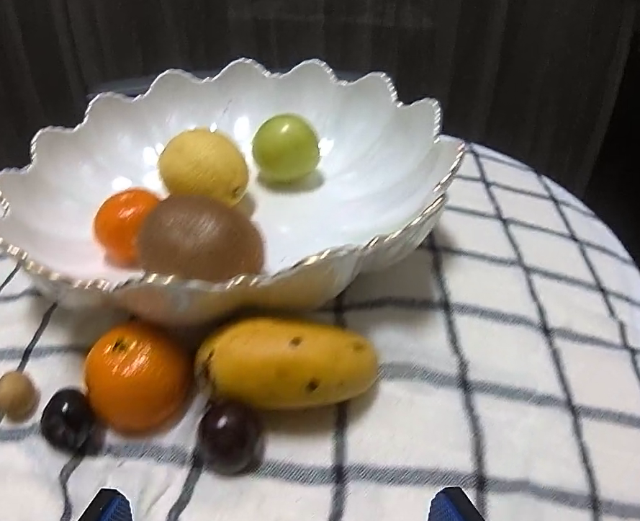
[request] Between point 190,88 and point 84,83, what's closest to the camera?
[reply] point 190,88
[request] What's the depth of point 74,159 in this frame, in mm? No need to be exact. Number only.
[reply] 300
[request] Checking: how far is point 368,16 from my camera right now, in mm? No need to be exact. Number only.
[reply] 678
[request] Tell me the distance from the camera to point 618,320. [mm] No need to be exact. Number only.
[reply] 246
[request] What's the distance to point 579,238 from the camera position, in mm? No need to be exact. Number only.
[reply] 311
